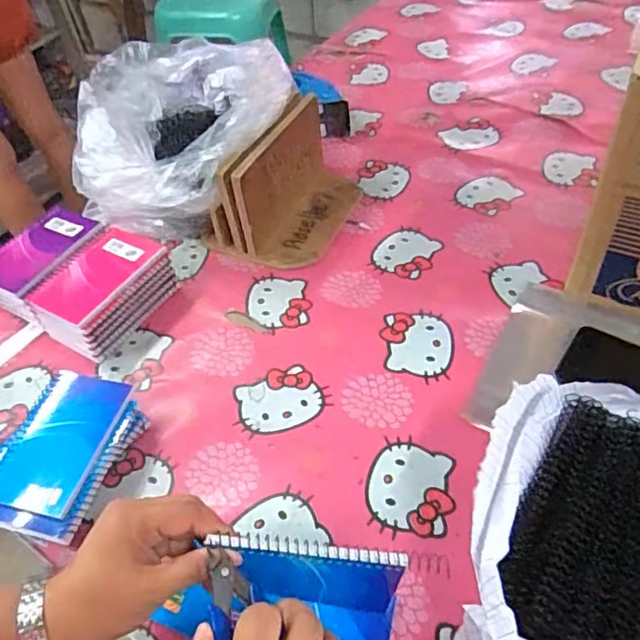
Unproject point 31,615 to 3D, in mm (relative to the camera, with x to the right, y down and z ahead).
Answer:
(-175, 179, 347)

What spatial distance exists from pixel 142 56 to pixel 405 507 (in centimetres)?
64.9

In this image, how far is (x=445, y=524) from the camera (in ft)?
1.54

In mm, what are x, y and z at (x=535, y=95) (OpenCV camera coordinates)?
(328, -342, 871)

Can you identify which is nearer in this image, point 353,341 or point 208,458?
point 208,458

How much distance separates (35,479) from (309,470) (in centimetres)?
23.5

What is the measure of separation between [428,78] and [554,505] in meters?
0.78

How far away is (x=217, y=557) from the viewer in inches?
14.29

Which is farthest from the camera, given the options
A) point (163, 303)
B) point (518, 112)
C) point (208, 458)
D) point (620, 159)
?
point (518, 112)

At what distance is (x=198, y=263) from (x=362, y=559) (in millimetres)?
442

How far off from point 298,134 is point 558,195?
33.6cm

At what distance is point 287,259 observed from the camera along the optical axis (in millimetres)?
691

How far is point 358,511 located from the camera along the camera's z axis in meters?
0.48

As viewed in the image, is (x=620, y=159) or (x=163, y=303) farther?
(x=163, y=303)

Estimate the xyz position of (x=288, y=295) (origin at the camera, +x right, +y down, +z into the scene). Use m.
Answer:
(-0.036, -0.028, 0.653)

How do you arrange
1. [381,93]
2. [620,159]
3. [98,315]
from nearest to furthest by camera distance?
[620,159] → [98,315] → [381,93]

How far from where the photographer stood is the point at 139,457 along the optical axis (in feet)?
1.76

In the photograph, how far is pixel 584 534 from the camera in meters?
0.37

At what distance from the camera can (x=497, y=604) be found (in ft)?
1.11

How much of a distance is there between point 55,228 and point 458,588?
23.10 inches

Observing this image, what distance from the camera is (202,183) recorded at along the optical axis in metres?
0.63

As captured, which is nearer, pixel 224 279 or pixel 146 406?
pixel 146 406

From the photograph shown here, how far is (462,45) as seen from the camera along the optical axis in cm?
102.0
